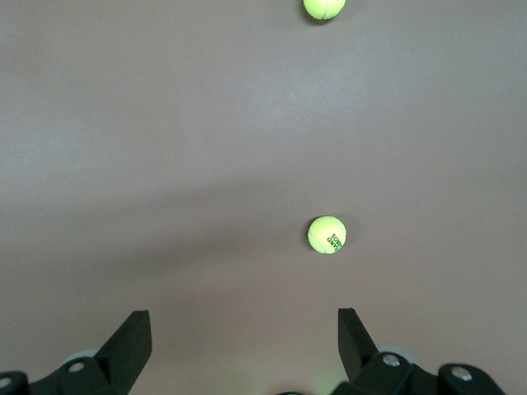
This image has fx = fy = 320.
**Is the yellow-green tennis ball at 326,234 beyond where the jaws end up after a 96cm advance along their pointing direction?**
No.

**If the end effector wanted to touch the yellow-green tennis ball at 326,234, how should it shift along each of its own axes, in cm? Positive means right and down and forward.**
12.2, 5.0, 39.4

